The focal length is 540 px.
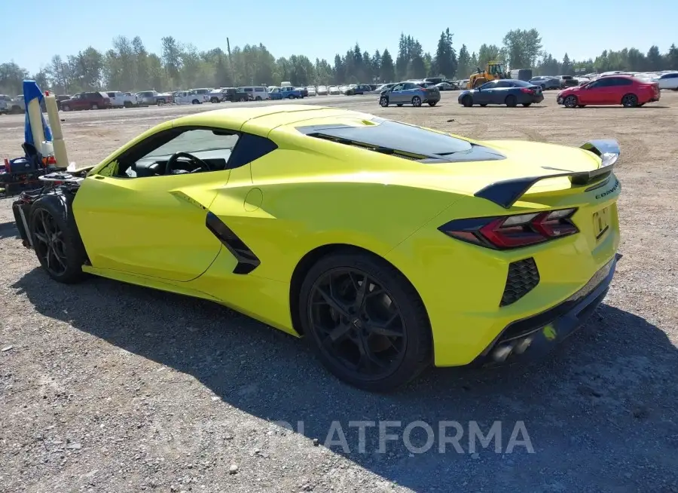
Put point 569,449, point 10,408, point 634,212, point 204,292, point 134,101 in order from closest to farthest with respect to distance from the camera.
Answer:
point 569,449
point 10,408
point 204,292
point 634,212
point 134,101

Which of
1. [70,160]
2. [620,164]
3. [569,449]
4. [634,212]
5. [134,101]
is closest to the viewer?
[569,449]

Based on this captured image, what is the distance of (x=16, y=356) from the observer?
357 cm

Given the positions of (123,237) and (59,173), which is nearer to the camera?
(123,237)

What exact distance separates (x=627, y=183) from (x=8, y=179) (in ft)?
28.4

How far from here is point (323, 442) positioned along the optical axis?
262 centimetres

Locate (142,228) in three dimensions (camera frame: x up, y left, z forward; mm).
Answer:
(125, 1388, 3816)

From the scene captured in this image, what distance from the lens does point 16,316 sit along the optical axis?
4199mm

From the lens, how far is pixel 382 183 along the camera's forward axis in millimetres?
2699

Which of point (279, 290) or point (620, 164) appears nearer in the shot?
point (279, 290)

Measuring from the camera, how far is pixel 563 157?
3.24m

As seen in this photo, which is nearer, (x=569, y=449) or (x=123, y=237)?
(x=569, y=449)

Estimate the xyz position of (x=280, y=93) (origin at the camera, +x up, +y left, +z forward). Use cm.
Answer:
(1740, 666, 6153)

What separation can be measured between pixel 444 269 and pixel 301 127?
4.79 feet

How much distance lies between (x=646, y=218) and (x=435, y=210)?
182 inches

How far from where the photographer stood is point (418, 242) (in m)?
2.52

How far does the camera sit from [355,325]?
293cm

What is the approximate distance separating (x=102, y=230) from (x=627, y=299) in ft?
13.1

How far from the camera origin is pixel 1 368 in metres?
3.43

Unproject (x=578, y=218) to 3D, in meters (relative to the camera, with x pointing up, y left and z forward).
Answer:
(0.14, -1.17, 2.63)

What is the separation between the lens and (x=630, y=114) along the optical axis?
1944cm

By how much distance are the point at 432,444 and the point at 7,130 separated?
27364 mm

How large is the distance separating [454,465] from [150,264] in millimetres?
2512
